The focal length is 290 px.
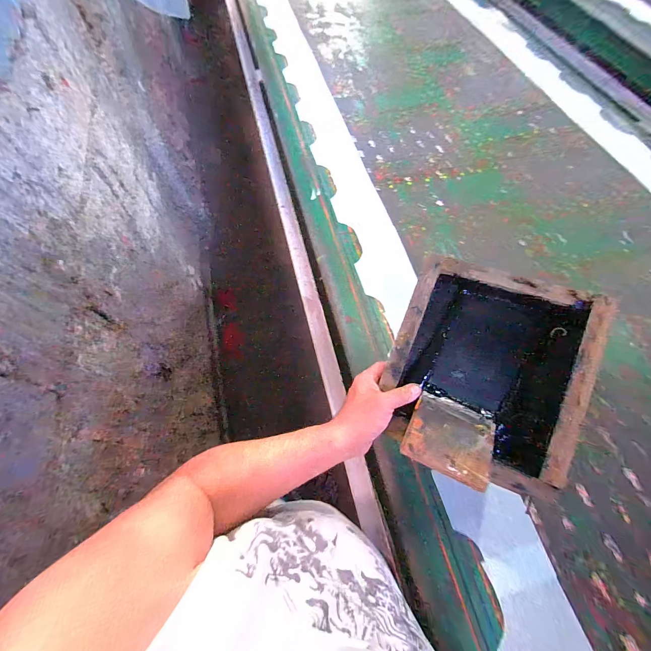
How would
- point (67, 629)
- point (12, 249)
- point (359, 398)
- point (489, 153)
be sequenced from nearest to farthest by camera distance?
point (67, 629) < point (359, 398) < point (12, 249) < point (489, 153)

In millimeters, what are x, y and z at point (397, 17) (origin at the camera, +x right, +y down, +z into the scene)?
(322, -1371, 1305)

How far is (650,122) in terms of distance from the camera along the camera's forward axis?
1.071 meters

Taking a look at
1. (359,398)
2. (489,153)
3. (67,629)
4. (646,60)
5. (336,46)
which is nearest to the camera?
(67,629)

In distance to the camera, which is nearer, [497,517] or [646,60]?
[497,517]

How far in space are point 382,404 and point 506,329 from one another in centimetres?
20.5

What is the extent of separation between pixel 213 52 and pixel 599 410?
2.279 meters

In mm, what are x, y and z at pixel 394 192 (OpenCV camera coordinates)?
(198, -379, 836)

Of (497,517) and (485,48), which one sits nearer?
(497,517)

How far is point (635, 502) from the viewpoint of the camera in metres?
0.509

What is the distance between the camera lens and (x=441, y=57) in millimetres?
1186

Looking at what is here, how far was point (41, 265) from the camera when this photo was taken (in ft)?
1.622

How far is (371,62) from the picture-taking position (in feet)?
3.766

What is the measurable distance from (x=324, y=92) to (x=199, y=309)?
0.954 metres

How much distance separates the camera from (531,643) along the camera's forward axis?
42.8cm

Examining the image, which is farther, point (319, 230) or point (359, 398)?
point (319, 230)

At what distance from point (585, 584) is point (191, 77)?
7.898 feet

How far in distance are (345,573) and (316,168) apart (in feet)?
3.059

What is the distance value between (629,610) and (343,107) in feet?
4.558

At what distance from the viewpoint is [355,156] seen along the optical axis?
2.987 feet

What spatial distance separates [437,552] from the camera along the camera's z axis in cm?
48.4

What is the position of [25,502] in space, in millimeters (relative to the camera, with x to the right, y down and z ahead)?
(-393, 232, 383)

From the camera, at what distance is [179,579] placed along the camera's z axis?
22.9 cm
